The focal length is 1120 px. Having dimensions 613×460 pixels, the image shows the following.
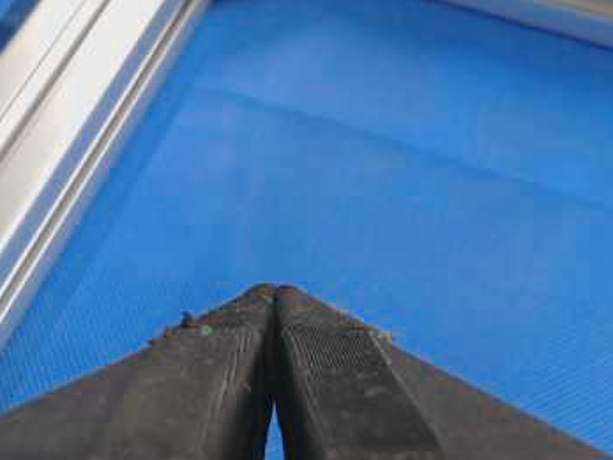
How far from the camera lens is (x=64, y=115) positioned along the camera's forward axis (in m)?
0.265

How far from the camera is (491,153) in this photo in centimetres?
30.4

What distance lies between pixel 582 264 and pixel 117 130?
4.79 inches

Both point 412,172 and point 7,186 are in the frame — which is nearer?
point 7,186

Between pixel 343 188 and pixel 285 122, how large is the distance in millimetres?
27

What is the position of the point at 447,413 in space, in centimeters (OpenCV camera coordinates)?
(1.1, 1.5, 9.0)

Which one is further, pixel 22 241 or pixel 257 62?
pixel 257 62

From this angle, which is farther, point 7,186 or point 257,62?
point 257,62

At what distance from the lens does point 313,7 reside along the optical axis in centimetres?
33.5

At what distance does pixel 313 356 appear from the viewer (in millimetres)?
112

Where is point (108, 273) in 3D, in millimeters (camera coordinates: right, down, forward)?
(-47, 10, 268)

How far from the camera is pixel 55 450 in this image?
0.080m

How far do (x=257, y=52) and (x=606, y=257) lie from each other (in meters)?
0.112

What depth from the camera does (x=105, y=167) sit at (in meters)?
0.284

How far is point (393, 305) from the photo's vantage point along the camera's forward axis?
268 millimetres

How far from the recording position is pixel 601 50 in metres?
0.335

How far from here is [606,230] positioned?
290 mm

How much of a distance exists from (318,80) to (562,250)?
82 mm

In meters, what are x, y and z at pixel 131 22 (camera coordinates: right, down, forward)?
(-0.045, -0.053, 0.288)

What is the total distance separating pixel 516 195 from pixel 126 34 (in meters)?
0.108
